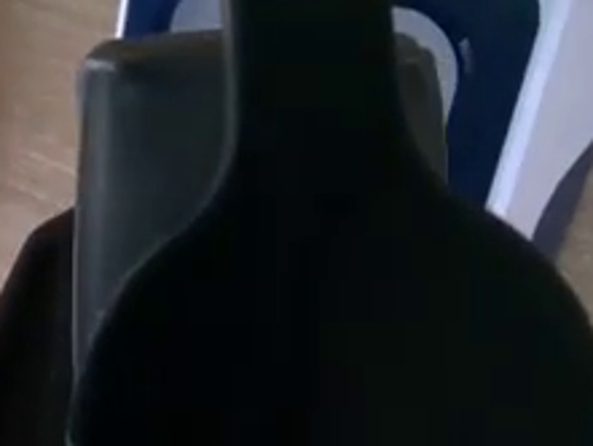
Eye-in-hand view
(1) Does pixel <350, 1> sit beyond the 2 inches mark from the camera?
Solution: Yes
(2) What distance separates pixel <556, 202> from the camera, in inches? A rough figure will do. Digits only.
Solution: 8
(3) whats closer to the camera pixel <315, 55> or pixel <562, 44>
Solution: pixel <315, 55>
(4) Is the camera closer to pixel <516, 135> than to pixel <17, 151>?
Solution: Yes
